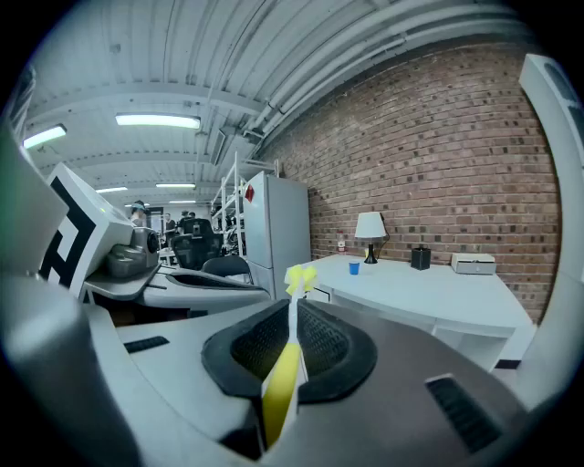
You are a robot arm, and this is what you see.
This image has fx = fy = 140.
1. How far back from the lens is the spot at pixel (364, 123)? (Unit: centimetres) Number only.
93.2
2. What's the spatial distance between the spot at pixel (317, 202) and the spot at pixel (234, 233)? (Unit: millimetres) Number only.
1047
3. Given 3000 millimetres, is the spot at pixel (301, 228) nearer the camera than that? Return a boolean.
true
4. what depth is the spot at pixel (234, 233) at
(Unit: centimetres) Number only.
161.7
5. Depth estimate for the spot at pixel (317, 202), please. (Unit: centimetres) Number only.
145.7
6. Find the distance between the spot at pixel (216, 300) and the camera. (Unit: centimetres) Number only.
8.3
